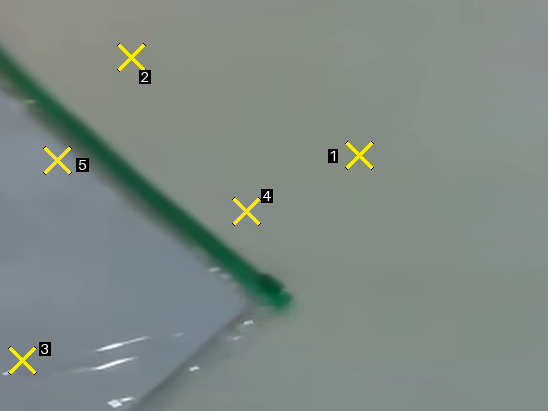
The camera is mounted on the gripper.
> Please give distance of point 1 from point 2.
Estimated: 14.1 centimetres.
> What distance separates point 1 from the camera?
Roughly 58.7 centimetres.
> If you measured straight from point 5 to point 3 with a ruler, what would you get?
Roughly 11.6 centimetres.
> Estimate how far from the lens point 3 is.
The depth is 51.9 centimetres.
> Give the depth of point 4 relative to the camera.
The depth is 56.7 centimetres.
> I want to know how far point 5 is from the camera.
That's 58.6 centimetres.
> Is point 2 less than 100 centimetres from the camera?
Yes
